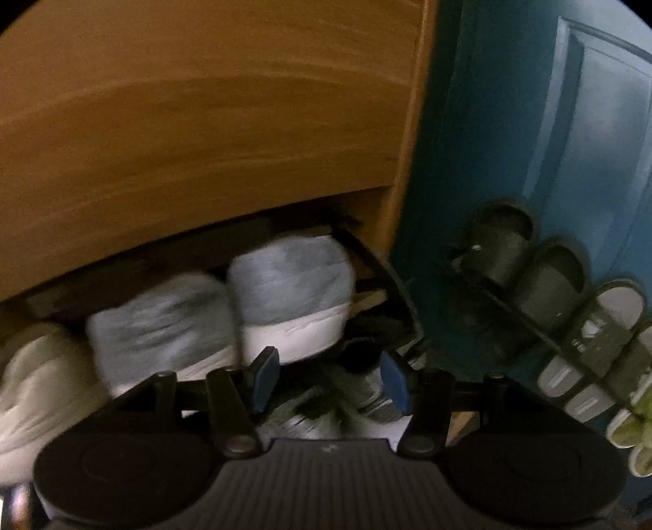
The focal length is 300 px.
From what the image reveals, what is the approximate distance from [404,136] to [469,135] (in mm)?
284

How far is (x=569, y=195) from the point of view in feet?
1.133

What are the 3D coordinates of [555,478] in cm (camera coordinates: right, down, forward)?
(4.4, 3.8, 3.8)

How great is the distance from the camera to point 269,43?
0.136 meters

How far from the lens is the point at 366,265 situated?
344 mm

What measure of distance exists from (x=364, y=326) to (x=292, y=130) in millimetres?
189

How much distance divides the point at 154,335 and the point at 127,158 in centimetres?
10.4

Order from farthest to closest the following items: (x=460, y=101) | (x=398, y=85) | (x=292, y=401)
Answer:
(x=460, y=101) → (x=398, y=85) → (x=292, y=401)

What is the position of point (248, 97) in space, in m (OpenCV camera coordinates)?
(-0.048, -0.111, 0.151)

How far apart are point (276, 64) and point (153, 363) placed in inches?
7.76

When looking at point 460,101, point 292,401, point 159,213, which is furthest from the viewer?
point 460,101

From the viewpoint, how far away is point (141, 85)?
0.353 ft

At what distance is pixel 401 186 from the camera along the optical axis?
292 millimetres

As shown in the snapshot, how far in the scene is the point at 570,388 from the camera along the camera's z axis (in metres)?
0.396

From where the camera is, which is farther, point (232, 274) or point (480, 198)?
point (480, 198)

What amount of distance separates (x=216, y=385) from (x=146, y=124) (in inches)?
5.37

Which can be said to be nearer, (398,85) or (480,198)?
(398,85)

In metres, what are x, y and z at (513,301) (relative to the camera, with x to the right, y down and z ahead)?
(0.299, 0.028, 0.429)

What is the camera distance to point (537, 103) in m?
0.328

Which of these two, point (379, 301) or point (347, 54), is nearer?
point (347, 54)

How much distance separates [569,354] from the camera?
0.361 m

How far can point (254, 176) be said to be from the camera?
186 millimetres

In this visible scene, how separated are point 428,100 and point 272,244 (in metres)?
0.468
